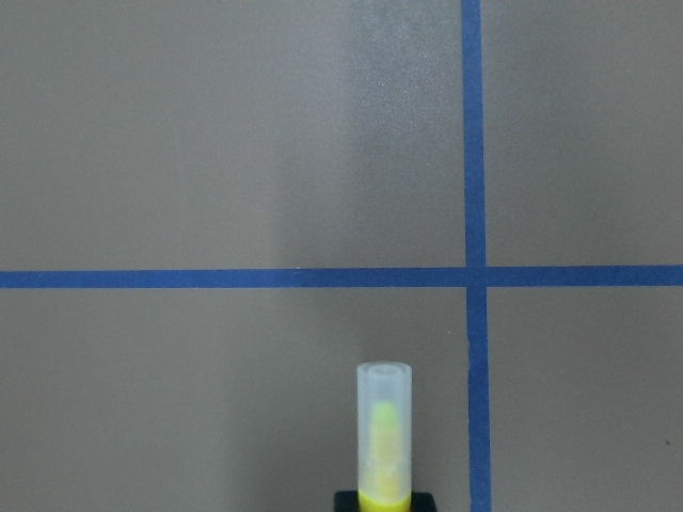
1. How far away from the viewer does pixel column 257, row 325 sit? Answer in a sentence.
In this image, the depth of pixel column 257, row 325 is roughly 10.5 inches.
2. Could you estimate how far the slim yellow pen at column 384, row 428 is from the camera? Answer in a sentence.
From the lens, the slim yellow pen at column 384, row 428 is about 7.9 inches away.
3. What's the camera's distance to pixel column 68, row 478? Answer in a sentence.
From the viewpoint of this photo, pixel column 68, row 478 is 10.8 inches away.
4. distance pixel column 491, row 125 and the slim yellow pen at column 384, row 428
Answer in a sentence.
A string stretched from pixel column 491, row 125 to the slim yellow pen at column 384, row 428 would measure 6.4 inches.
